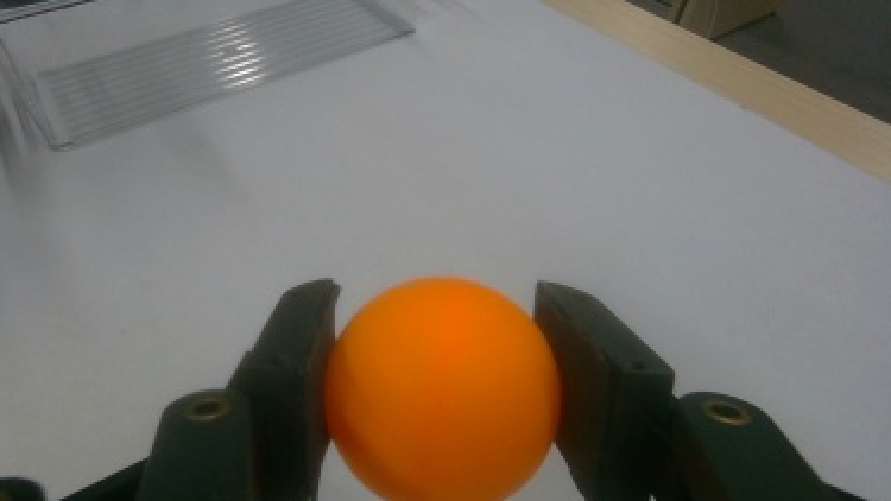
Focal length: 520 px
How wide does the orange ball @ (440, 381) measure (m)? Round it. 0.04
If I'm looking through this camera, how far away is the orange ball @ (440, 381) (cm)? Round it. 7
